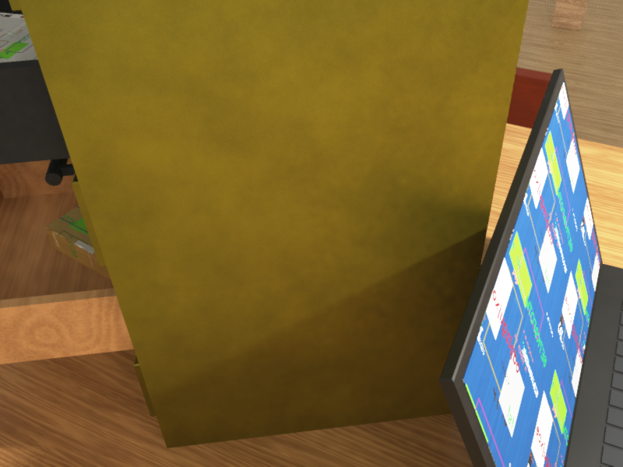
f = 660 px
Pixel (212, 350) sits 47.2 cm from the camera.
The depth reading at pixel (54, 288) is 54.4 cm.
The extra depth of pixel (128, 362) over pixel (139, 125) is 26.6 cm.
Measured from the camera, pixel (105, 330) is 48.0 cm away.
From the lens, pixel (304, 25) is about 32.2 cm away.
